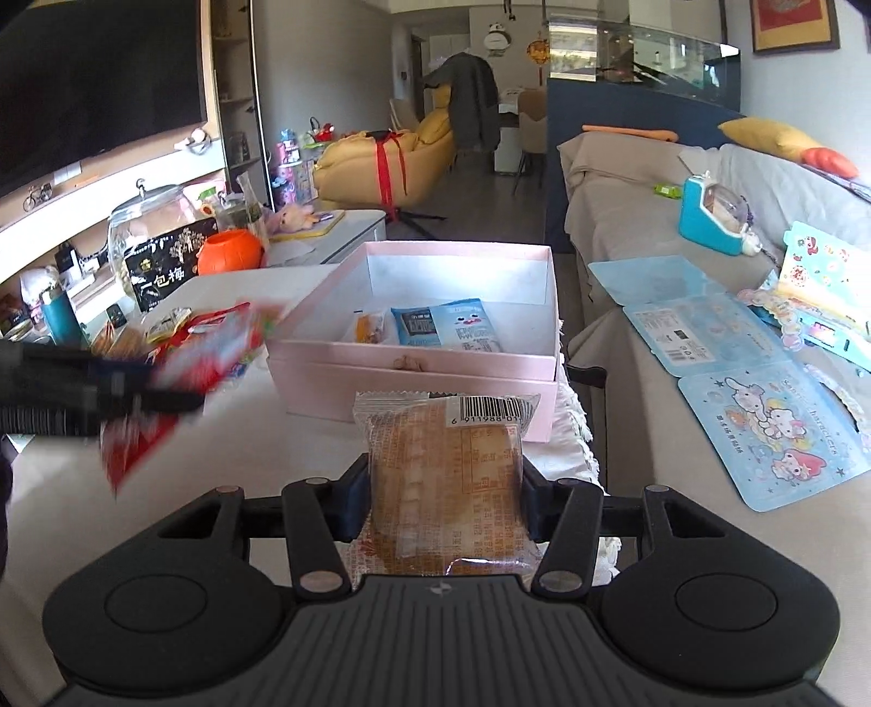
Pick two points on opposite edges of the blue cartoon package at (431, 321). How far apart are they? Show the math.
Real span ≈ 8.7 cm
Endpoints: (395, 320), (491, 325)
Span in the image = √((491 - 395)² + (325 - 320)²) = 96 px
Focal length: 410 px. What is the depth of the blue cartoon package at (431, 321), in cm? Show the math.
Depth = focal length × real span / span in the image = 410 × 8.7 / 96 = 37.2 cm
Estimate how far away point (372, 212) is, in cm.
122.9
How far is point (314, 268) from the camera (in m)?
0.533
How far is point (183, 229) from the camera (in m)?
0.731
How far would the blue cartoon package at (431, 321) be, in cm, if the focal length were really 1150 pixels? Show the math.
Depth = focal length × real span / span in the image = 1150 × 8.7 / 96 = 104.2 cm
